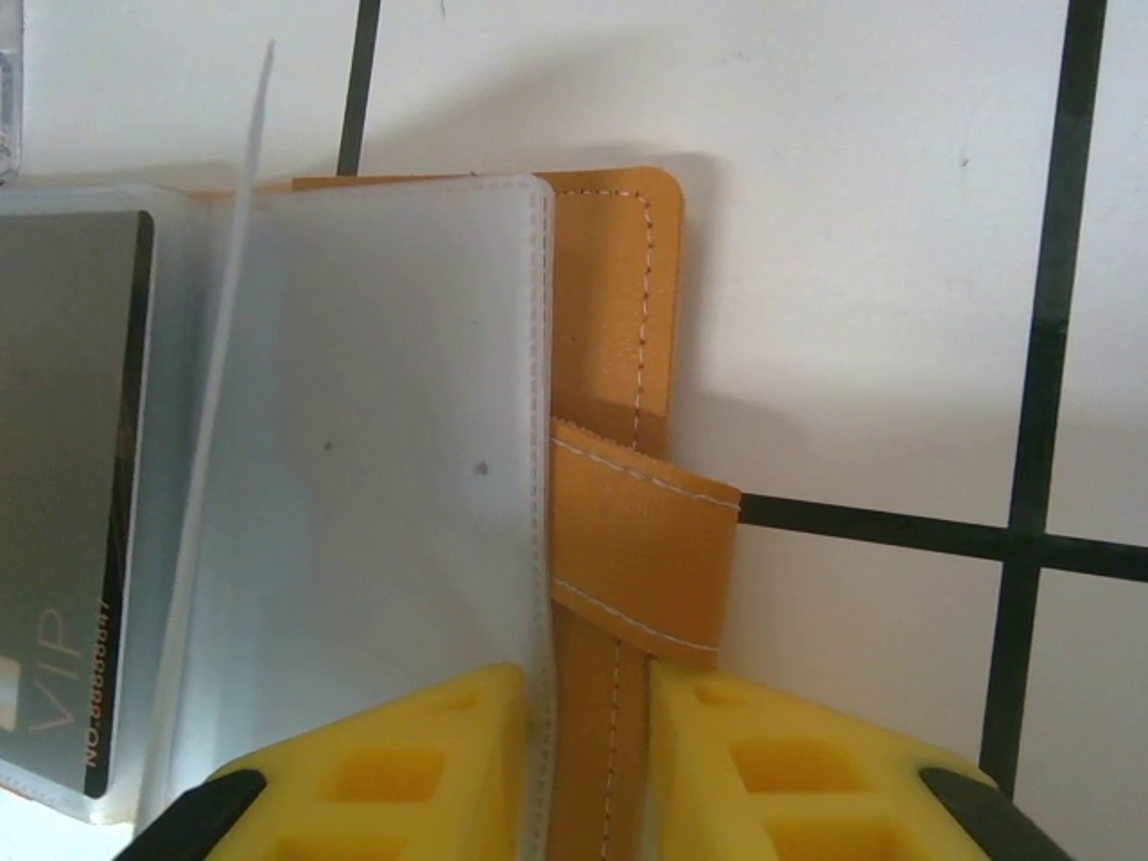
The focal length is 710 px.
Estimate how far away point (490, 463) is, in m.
0.088
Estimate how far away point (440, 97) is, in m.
0.108
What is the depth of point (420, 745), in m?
0.070
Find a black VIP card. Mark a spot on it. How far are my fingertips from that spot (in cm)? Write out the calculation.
Where the fingertips would meet: at (589, 699), depth ≈ 9.3 cm
Black VIP card: at (74, 269), depth ≈ 10.6 cm
Forward = object depth - fingertip depth = 10.6 - 9.3 = 1.3 cm
Right of the fingertips ≈ -7.7 cm
Down from the fingertips ≈ -6.0 cm
Distance = √(forward² + right² + down²) = √(1.3² + (-7.7)² + (-6.0)²) = 9.8 cm
